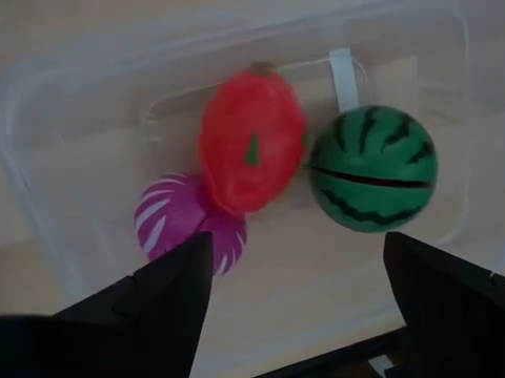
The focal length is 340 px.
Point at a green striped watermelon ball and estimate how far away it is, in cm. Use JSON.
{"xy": [372, 167], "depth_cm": 14.5}
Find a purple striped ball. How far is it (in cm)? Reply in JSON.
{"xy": [178, 219], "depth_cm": 15.4}
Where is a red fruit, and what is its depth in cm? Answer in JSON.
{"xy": [250, 142], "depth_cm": 14.2}
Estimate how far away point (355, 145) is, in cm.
14.9
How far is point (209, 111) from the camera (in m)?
0.15
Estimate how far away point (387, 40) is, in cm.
18.6
